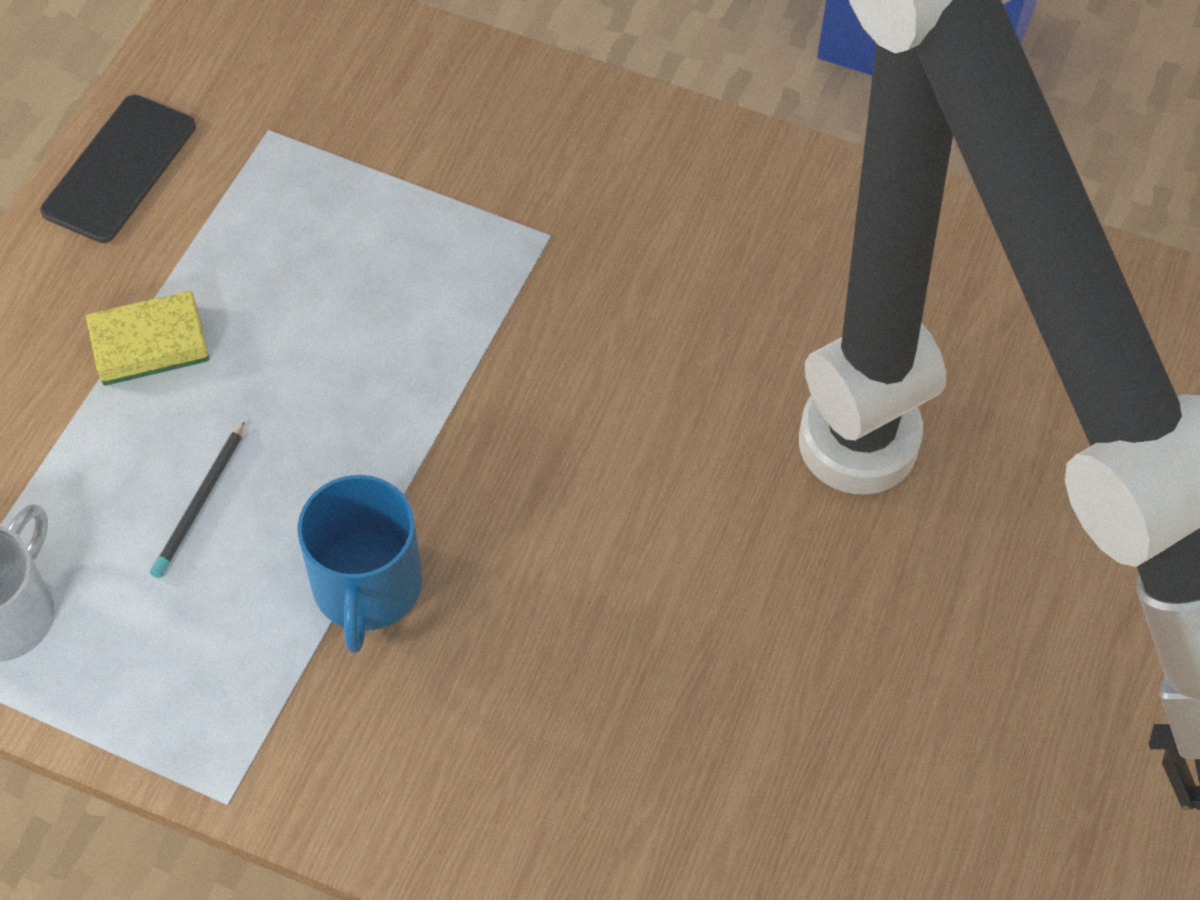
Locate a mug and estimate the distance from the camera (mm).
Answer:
[34, 593], 1467 mm

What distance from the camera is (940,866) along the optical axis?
56.35 inches

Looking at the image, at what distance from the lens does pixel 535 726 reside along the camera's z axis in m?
1.48

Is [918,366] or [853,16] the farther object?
[853,16]

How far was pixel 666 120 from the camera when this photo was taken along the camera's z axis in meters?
1.77

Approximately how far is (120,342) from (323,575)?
305 millimetres

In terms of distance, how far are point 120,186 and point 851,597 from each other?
0.71 meters

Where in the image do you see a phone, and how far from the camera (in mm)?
[118, 168], 1724 mm

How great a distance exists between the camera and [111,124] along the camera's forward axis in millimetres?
1748

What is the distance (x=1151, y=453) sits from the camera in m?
1.13

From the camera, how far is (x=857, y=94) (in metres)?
2.87

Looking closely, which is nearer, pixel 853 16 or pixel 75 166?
pixel 75 166

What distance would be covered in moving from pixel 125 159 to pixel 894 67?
781 mm

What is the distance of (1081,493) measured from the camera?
3.831 ft

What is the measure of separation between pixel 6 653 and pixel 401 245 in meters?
0.47

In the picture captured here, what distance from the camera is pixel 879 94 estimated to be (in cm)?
124.6

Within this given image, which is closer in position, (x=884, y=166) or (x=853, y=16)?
(x=884, y=166)

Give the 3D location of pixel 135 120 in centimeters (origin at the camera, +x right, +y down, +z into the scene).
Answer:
(-40.6, -28.8, 175.0)

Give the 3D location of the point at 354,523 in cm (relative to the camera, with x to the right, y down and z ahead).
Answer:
(-18.9, 5.6, 153.7)
